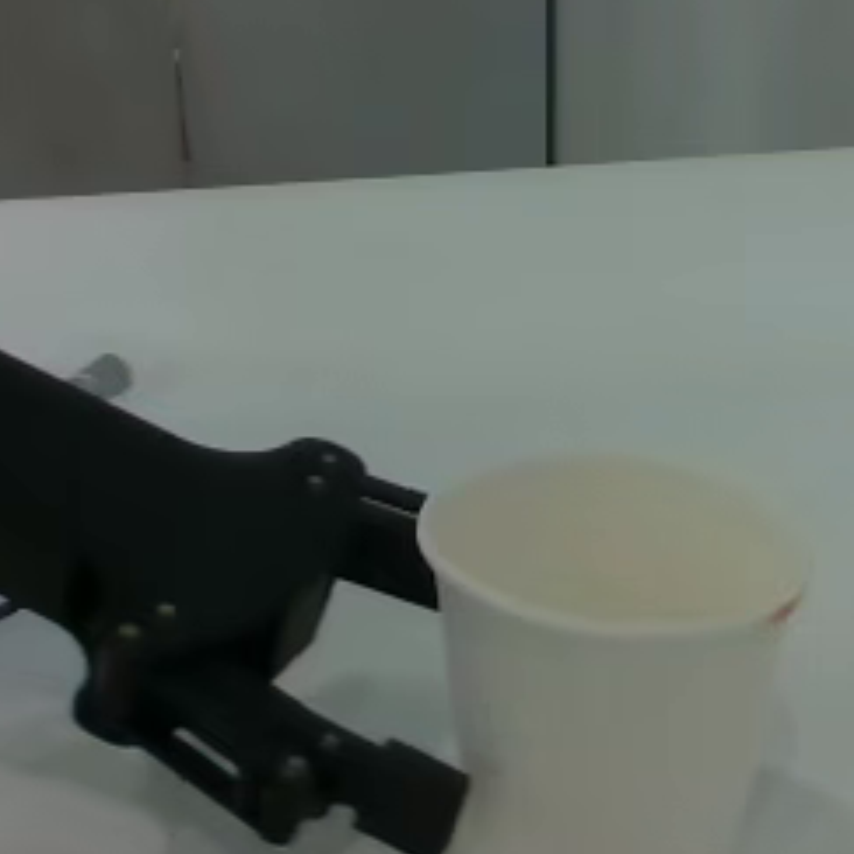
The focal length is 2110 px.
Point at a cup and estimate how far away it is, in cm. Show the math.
Pixel: (621, 593)
Edges: (458, 720), (770, 679)
Size in pixels = √((770 - 458)² + (720 - 679)²) = 315 px
Real size ≈ 6.1 cm
Distance from the camera = focal length × real size / size in pixels = 2110 × 6.1 / 315 = 40.9 cm
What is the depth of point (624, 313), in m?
0.712
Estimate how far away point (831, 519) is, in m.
0.589
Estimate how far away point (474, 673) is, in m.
0.399
